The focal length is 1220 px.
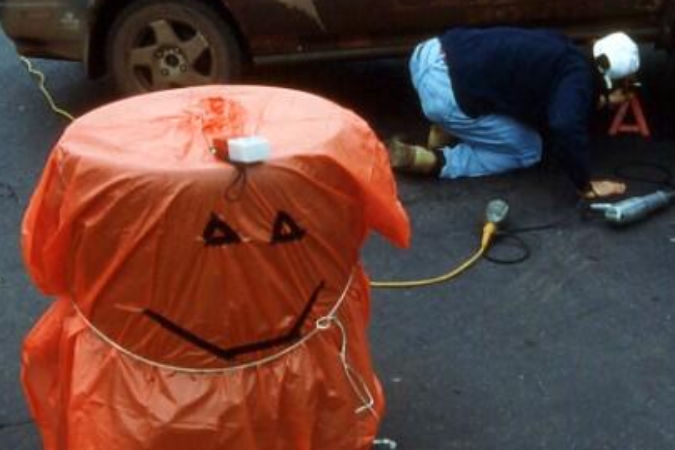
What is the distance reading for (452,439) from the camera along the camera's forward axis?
11.8ft

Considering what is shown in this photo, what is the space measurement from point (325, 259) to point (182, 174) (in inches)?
16.4

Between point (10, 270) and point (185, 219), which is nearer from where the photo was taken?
point (185, 219)

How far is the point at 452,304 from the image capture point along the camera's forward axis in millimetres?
4464

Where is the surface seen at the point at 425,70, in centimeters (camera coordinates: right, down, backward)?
(41, -72, -566)

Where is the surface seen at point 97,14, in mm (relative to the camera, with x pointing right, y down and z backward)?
(-1242, -1102, -6519)

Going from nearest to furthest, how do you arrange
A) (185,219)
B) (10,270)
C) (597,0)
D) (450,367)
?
(185,219) → (450,367) → (10,270) → (597,0)

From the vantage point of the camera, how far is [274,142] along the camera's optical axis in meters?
2.90

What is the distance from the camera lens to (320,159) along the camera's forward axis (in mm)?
2867

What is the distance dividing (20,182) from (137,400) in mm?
3171

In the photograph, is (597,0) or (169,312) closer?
(169,312)

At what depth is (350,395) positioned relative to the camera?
3.12 m

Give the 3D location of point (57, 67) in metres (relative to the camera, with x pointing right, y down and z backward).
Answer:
(-1.76, -1.00, -7.97)

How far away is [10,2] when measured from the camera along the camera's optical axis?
6655 mm

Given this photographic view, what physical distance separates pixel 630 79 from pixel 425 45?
3.32ft

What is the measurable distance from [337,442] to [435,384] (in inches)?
34.4

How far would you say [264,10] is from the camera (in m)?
6.33

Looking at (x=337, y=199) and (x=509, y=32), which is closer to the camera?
(x=337, y=199)

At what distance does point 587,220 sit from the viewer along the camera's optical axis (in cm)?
505

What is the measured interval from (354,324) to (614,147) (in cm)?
305

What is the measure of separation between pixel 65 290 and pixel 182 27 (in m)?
3.65

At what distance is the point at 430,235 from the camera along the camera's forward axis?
5070mm

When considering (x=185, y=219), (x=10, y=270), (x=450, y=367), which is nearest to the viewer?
(x=185, y=219)
